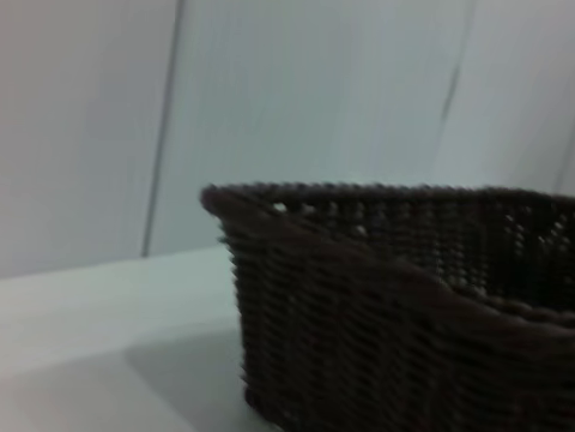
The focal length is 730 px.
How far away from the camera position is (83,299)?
403 millimetres

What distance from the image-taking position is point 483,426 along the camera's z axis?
0.23m

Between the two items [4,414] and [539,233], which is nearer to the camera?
[4,414]

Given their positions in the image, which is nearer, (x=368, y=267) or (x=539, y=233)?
(x=368, y=267)

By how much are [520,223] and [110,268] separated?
25.3 centimetres

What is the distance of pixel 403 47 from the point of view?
1.984ft

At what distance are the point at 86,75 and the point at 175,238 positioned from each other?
0.428 feet

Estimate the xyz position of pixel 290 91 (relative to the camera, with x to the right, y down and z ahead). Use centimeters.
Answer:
(0.2, -8.9, 52.8)

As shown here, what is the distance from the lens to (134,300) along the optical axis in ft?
1.36

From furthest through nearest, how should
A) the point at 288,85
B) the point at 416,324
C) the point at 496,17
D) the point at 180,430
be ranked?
1. the point at 496,17
2. the point at 288,85
3. the point at 180,430
4. the point at 416,324

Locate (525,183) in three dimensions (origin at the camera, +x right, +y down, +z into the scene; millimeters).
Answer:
(267, -37, 846)

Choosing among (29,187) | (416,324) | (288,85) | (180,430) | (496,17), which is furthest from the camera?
(496,17)

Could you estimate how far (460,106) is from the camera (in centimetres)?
69.6

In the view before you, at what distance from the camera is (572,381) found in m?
0.21

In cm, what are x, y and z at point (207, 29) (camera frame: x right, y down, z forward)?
(-5.0, -11.7, 45.9)

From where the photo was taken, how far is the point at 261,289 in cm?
28.4

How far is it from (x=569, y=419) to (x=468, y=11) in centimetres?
49.8

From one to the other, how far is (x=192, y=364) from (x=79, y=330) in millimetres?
62

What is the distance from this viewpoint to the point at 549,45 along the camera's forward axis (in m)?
0.78

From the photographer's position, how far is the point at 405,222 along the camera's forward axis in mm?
400

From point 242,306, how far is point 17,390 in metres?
0.10

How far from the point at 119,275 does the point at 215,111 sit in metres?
0.13
